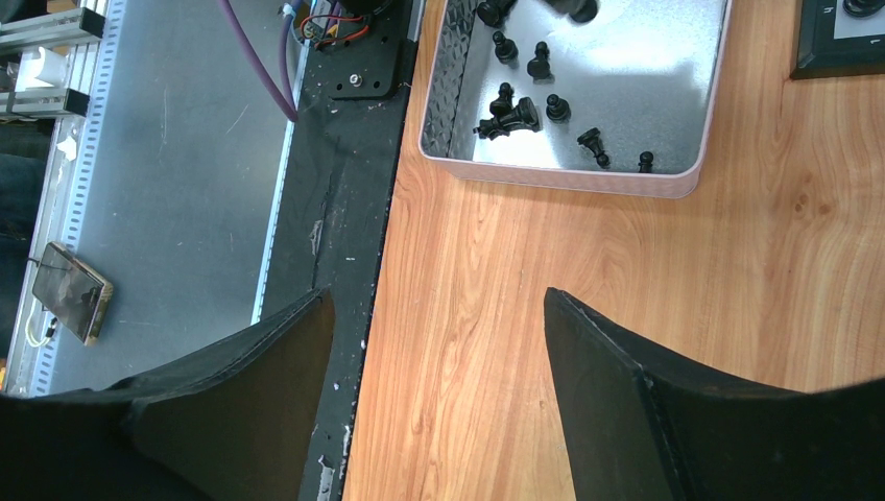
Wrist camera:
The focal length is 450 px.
**Question:** Which sideways error, left or right from the camera's view, does the black pawn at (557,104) have when the gripper is the reference?
1: right
2: left
**Answer:** 1

**Question:** When packing items in order from the camera's right side to its left side, would the gripper be packed before the black pawn?
1: yes
2: no
**Answer:** 2

